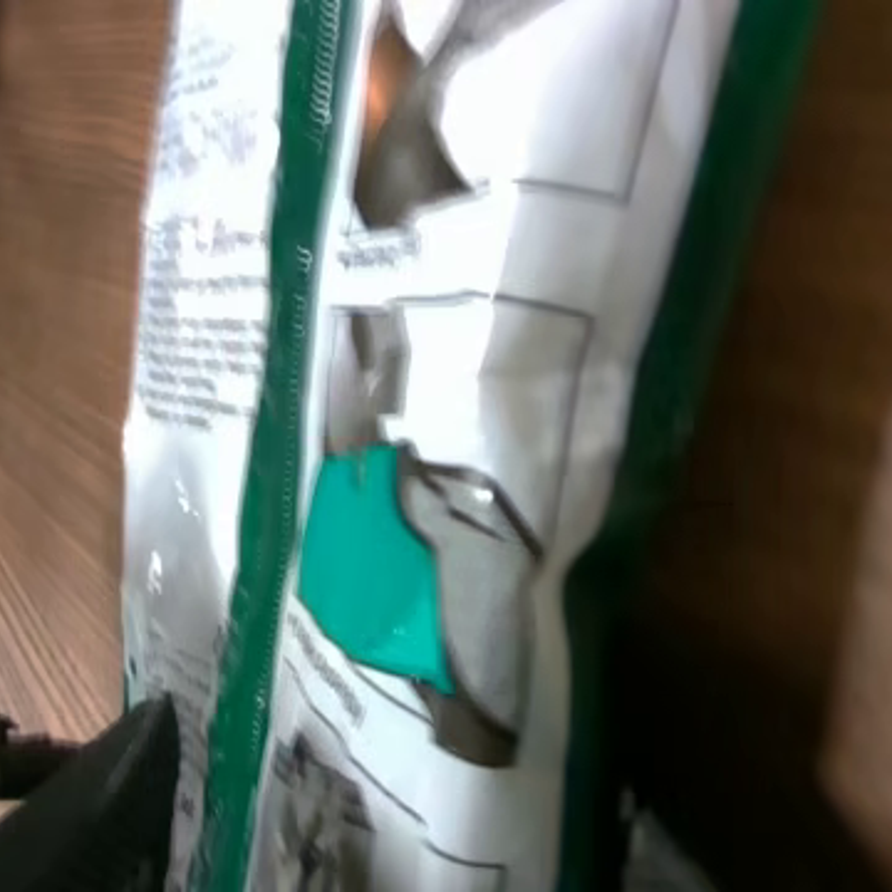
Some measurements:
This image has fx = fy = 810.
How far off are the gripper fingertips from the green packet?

15 mm.

